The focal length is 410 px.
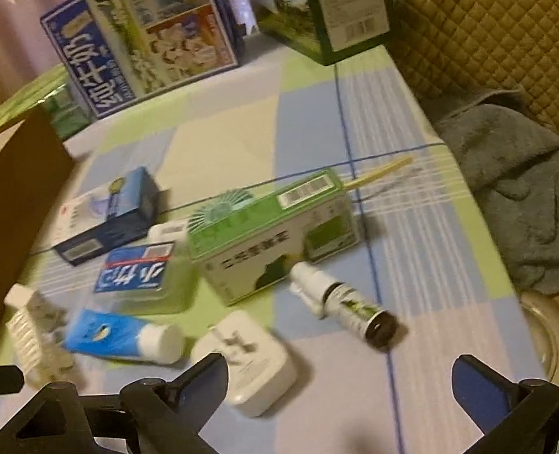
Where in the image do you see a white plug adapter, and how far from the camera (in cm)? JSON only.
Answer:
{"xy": [252, 368], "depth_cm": 23.8}

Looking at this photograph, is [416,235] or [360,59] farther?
[360,59]

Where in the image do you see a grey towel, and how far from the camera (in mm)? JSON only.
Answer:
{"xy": [534, 193], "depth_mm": 601}

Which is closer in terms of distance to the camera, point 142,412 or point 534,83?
point 142,412

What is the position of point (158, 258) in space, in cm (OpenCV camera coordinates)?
(-10.1, 2.5, 33.3)

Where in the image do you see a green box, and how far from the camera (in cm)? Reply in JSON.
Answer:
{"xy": [277, 238], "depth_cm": 28.8}

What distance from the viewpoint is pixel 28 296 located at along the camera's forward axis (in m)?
0.347

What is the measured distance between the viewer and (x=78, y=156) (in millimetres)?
616

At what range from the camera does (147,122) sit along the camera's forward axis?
0.599 meters

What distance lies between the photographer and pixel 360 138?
40.8cm

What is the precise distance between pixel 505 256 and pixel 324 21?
43.0 centimetres

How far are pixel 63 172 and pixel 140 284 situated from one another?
36.0 cm

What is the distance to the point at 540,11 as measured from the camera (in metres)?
0.584

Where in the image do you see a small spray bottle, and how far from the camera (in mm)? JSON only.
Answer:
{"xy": [344, 307], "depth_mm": 254}

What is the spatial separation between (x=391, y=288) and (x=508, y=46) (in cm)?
63.8

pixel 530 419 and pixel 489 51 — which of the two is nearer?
pixel 530 419

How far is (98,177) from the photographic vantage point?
1.763 feet

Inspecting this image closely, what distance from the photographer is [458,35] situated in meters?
0.650

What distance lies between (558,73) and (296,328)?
0.763 m

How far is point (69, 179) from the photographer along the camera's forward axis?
572 mm

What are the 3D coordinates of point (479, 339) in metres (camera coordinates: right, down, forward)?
(0.124, 0.069, 0.229)
